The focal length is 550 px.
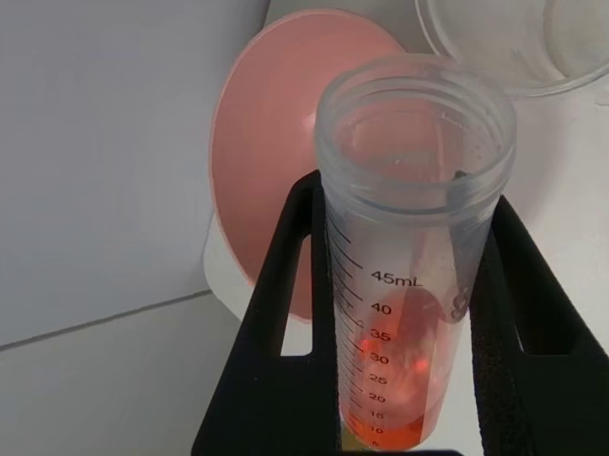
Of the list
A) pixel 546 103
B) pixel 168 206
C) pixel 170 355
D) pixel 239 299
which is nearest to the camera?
pixel 546 103

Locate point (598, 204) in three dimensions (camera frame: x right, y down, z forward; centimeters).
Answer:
(13.7, -1.1, 24.2)

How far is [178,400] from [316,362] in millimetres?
488

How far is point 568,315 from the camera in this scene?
0.081 m

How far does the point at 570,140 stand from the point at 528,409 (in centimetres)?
21.4

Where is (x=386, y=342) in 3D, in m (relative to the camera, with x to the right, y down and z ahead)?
(0.017, 0.024, 0.114)

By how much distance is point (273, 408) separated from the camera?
7.3 centimetres

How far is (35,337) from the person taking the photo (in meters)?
0.376

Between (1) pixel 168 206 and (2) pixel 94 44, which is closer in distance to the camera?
(2) pixel 94 44

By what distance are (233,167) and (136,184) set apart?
0.090 m

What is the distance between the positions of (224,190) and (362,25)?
0.128m

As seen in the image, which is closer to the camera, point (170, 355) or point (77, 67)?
point (77, 67)

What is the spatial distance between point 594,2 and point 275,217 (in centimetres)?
19.7

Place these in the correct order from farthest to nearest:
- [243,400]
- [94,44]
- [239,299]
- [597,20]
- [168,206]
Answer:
[239,299] → [168,206] → [94,44] → [597,20] → [243,400]

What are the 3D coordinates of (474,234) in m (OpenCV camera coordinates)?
(0.030, 0.001, 0.095)

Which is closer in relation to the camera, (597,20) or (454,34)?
(454,34)

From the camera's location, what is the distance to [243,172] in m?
0.316

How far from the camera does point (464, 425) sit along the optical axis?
1.019 feet

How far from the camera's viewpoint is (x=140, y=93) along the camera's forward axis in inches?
13.21

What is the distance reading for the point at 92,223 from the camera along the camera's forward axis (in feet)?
1.181

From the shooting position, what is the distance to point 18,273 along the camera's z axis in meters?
0.343

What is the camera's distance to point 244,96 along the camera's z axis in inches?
11.75
